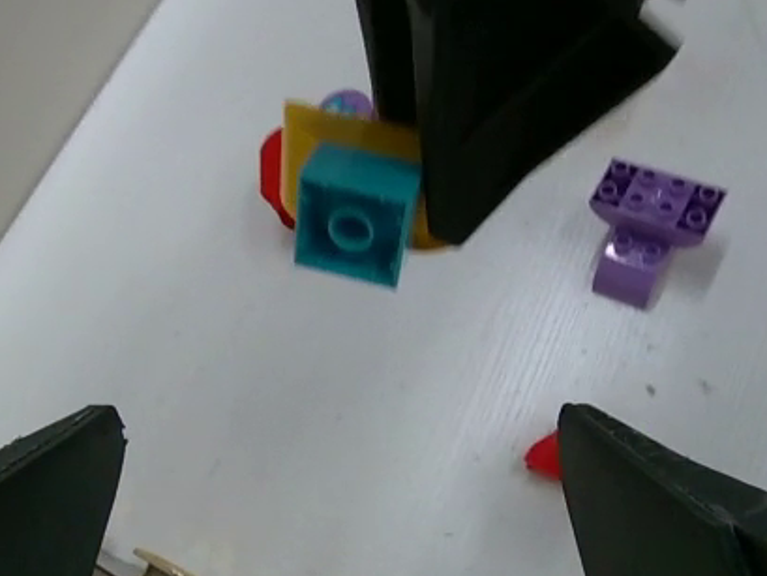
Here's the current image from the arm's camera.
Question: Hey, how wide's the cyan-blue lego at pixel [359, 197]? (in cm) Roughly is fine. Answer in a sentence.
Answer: In reality, the cyan-blue lego at pixel [359, 197] is 3 cm wide.

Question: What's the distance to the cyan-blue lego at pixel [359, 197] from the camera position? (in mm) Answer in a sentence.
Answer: Relative to the camera, the cyan-blue lego at pixel [359, 197] sits at a depth of 193 mm.

